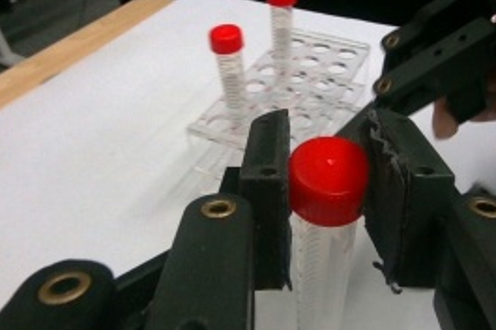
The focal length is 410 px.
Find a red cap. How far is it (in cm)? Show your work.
Location: (328, 180)
Opposite edges: (329, 137), (329, 225)
Apparent size = 225 - 137 = 88 px
Real size ~ 1.9 cm
Depth = focal length * real size / apparent size = 410 * 1.9 / 88 = 8.9 cm
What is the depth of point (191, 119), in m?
0.39
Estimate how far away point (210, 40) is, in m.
0.25
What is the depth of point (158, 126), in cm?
38.0
